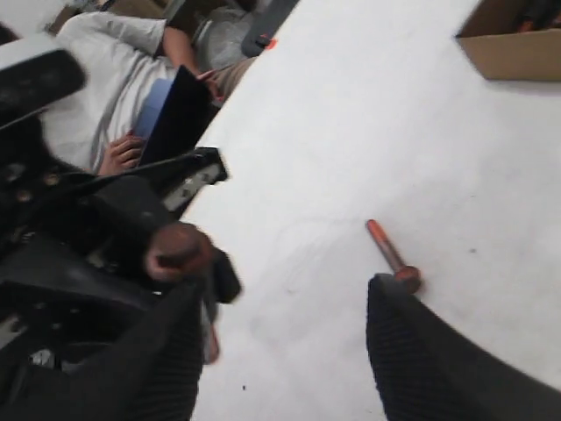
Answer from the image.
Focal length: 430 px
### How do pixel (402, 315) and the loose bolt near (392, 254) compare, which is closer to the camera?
pixel (402, 315)

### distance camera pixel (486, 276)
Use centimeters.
25.1 cm

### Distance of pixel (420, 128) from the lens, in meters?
0.351 m

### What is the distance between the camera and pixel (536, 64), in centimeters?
27.4 cm

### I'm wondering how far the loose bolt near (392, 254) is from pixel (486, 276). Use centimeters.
6.1 cm

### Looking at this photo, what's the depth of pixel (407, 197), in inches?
12.7 in

